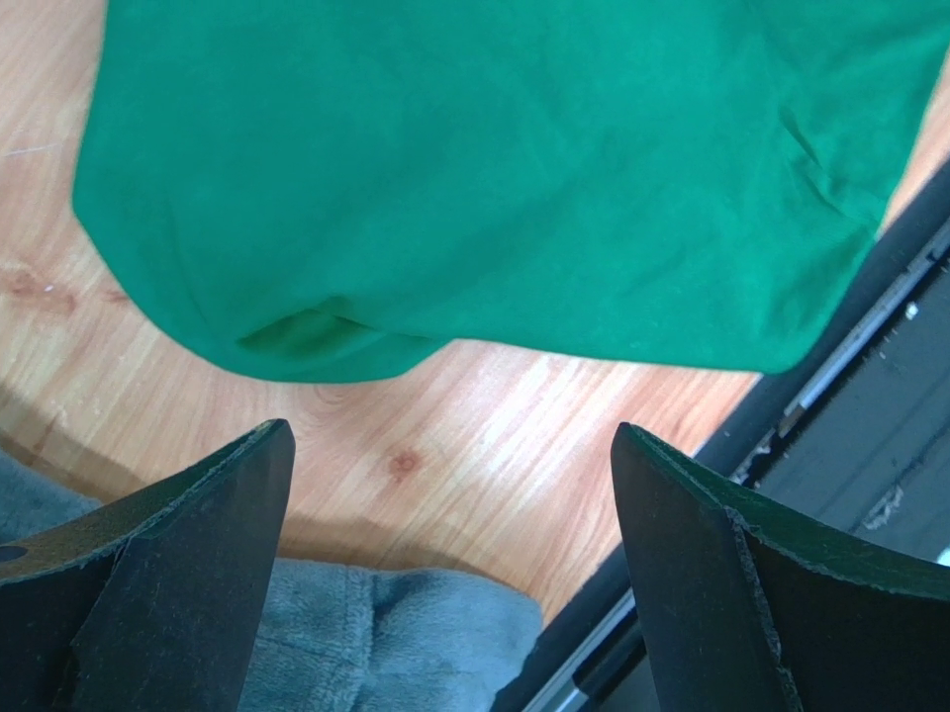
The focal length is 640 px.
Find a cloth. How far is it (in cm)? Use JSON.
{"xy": [580, 179], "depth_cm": 26.5}
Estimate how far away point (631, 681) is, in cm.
33.8
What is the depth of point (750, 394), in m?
0.322
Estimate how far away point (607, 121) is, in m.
0.259
